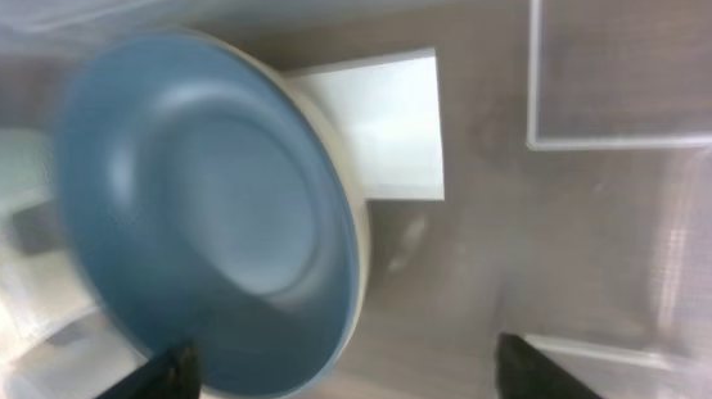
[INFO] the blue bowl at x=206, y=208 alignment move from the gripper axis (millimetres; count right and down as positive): (-86, 41)
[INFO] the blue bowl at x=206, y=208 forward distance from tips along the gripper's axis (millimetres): 171
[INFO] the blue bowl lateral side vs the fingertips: left
